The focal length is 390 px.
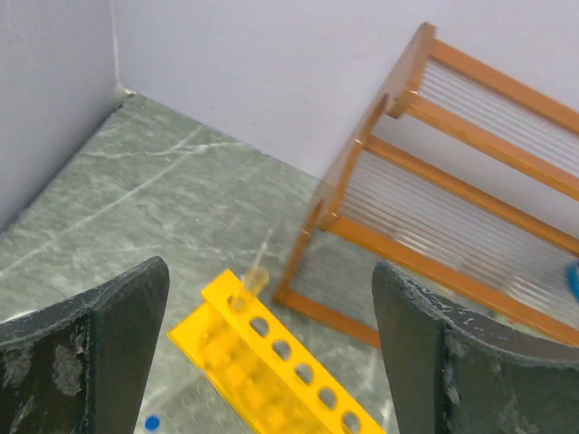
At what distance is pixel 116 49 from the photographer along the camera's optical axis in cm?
56.0

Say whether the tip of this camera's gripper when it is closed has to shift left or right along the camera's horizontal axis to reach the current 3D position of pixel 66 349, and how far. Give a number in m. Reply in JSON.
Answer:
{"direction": "left", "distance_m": 0.038}

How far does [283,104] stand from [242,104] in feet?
0.216

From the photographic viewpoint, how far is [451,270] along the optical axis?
1.335 feet

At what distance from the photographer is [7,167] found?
44.4cm

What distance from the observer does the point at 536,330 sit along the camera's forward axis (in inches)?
16.10

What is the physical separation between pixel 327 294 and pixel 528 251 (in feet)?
0.832

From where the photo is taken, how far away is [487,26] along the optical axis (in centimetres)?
37.8

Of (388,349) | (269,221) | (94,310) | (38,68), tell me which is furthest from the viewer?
(269,221)

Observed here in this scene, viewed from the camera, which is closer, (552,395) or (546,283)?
(552,395)

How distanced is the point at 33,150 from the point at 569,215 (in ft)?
2.152

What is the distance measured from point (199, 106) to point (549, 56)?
44.5 cm

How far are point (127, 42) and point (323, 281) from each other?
43.4 centimetres

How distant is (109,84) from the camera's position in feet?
1.937

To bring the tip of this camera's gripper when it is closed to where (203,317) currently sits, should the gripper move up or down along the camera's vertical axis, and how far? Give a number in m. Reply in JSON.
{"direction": "down", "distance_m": 0.100}

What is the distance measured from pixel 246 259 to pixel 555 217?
1.274 feet

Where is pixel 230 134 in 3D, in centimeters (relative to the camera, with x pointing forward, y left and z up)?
(61.3, 9.3, 13.0)

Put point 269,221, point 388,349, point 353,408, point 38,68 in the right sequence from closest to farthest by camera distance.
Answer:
point 388,349, point 353,408, point 38,68, point 269,221

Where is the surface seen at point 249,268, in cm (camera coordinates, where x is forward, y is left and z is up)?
(51.7, 5.3, -6.8)

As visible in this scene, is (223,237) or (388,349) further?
(223,237)

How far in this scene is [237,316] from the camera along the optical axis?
39.2 centimetres

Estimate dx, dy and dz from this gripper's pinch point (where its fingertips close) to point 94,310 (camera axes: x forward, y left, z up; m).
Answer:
(-0.058, 0.039, -0.004)

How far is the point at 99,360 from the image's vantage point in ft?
0.303

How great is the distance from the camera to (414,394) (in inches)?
3.91

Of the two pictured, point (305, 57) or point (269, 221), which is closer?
point (305, 57)

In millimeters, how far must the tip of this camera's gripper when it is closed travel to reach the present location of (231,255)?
378

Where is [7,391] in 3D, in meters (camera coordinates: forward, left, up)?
(0.062, 0.046, -0.028)
